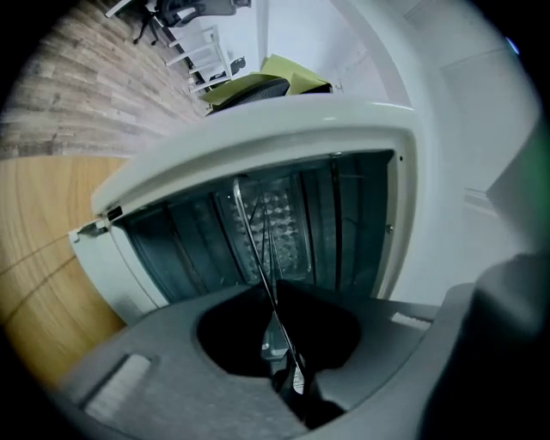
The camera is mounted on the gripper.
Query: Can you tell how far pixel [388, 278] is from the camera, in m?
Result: About 0.091 meters.
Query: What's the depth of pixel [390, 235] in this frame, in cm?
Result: About 8.2 centimeters.
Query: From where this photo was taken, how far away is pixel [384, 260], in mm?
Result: About 91 millimeters.
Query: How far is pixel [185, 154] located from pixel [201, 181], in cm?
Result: About 2.9 centimeters.
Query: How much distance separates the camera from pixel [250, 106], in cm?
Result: About 4.3 centimeters.
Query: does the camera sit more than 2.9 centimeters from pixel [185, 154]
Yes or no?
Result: Yes.
